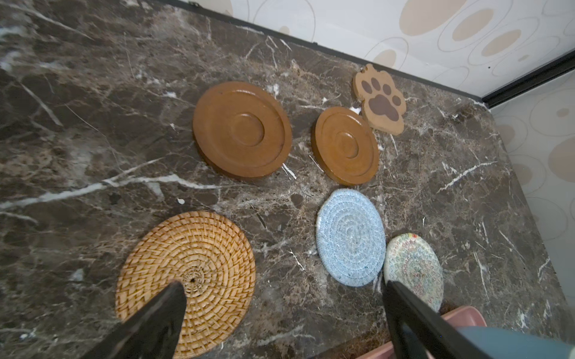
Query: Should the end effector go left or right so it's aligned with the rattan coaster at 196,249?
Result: left
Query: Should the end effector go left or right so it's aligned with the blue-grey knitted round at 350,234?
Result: right
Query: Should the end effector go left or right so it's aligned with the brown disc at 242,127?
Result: left
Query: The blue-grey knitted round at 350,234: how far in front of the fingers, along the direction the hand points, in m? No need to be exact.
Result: about 0.13 metres
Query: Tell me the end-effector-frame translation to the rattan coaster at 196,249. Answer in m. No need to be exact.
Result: 0.08 metres to the left / 0.04 metres down / 0.07 metres forward
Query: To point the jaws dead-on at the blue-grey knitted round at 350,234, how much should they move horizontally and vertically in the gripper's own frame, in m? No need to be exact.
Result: 0.08 metres to the right / 0.08 metres down
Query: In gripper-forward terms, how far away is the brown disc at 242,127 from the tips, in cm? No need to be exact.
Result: about 17 centimetres
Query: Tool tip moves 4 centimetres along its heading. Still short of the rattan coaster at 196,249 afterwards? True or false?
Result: true
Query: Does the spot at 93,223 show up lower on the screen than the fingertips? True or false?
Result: false
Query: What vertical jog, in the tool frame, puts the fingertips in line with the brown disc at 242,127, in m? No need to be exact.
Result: 0.03 metres up
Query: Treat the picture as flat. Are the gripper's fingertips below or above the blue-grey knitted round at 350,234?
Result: below
